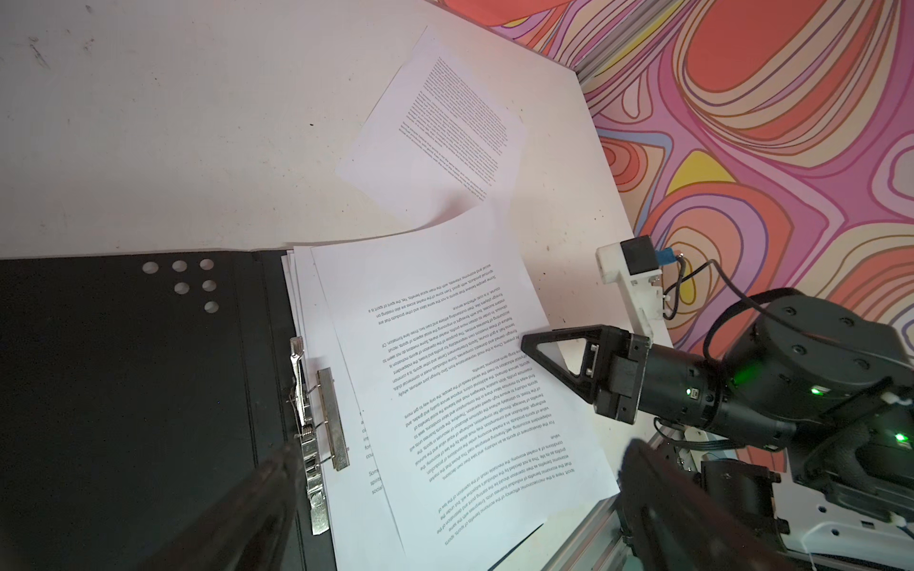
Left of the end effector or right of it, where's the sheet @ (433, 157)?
Left.
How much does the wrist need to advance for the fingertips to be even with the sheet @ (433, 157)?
About 364mm.
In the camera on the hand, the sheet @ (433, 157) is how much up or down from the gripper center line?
37mm up.
